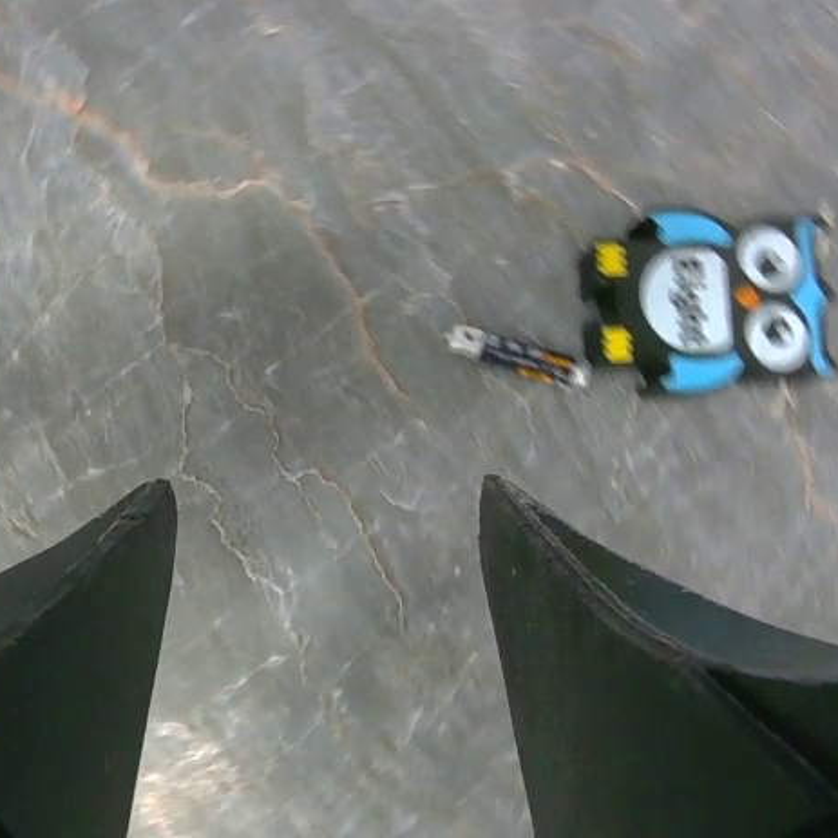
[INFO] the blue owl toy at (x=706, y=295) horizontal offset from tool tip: 0.11 m right
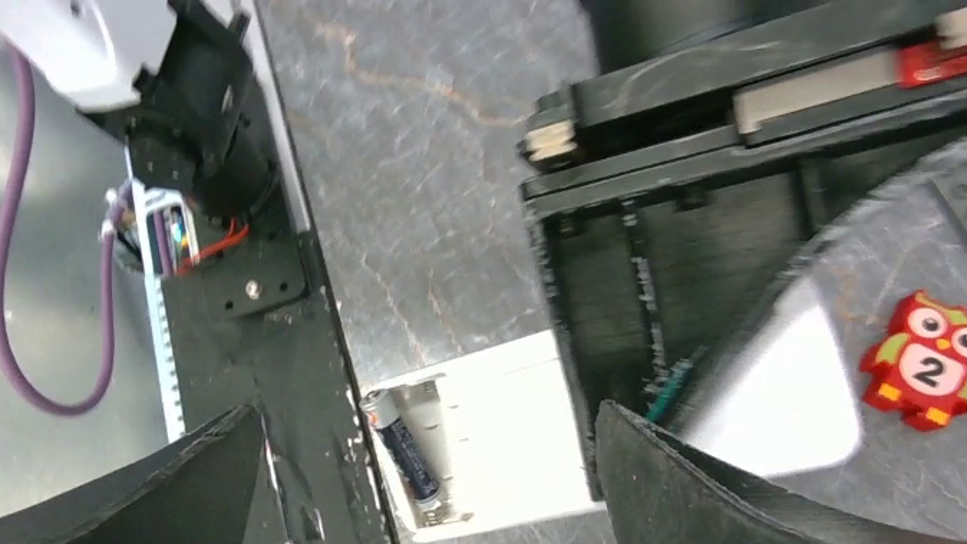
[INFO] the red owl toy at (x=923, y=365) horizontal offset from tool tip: 0.27 m right
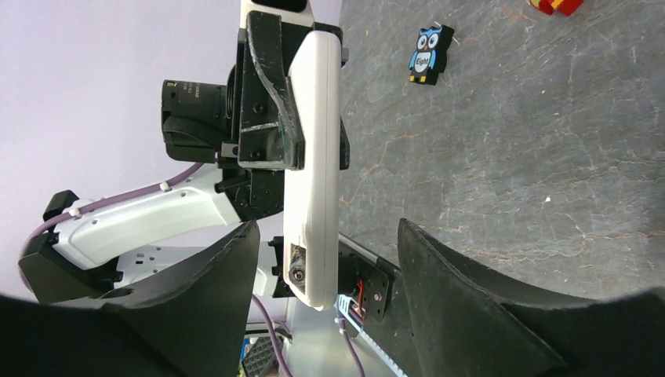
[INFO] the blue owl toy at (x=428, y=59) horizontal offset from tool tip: 0.12 m right
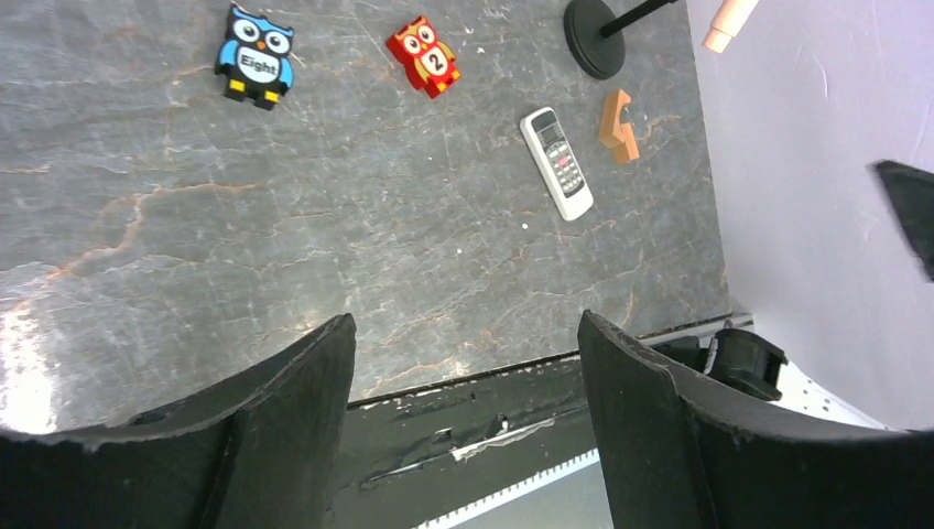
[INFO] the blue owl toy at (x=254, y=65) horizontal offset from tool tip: 0.17 m left
